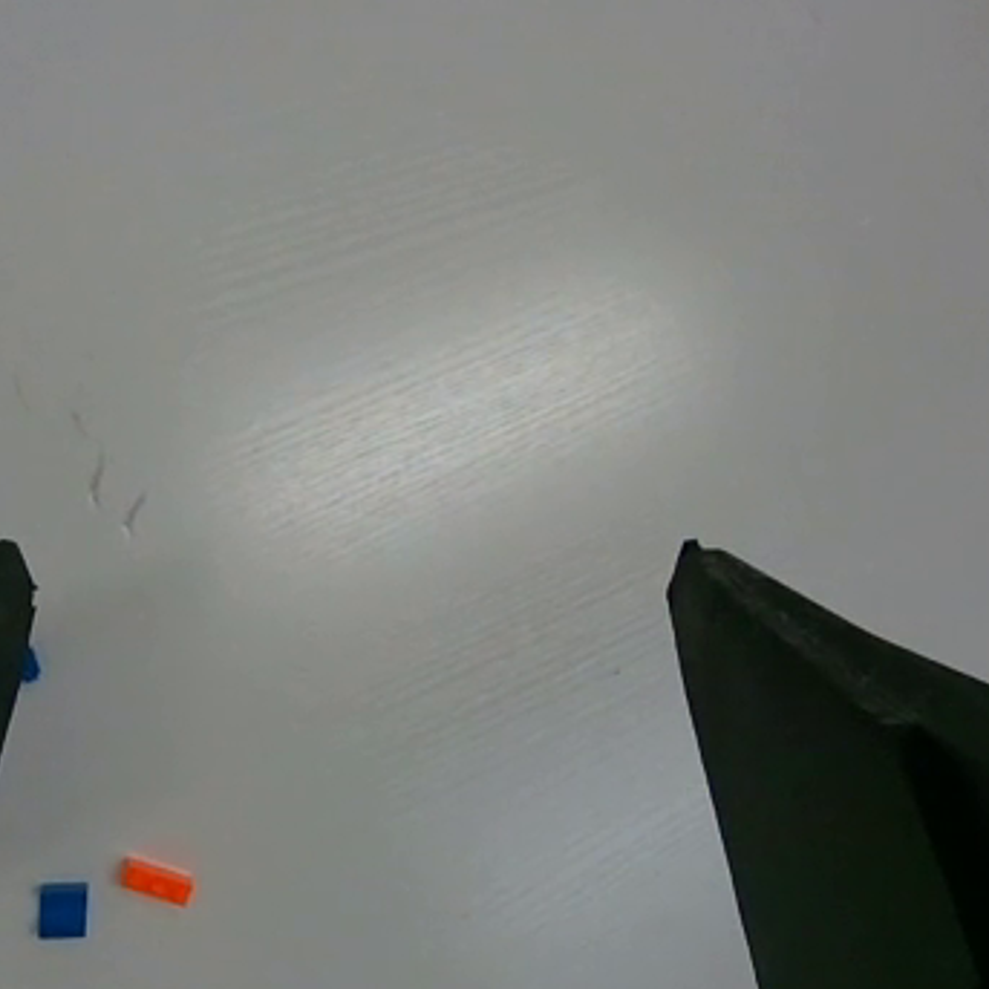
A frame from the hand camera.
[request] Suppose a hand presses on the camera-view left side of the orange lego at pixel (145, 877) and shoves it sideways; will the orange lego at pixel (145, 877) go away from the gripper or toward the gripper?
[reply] toward the gripper
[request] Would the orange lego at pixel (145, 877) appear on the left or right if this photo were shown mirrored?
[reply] right
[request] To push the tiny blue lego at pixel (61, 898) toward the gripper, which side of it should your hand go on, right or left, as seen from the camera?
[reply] left
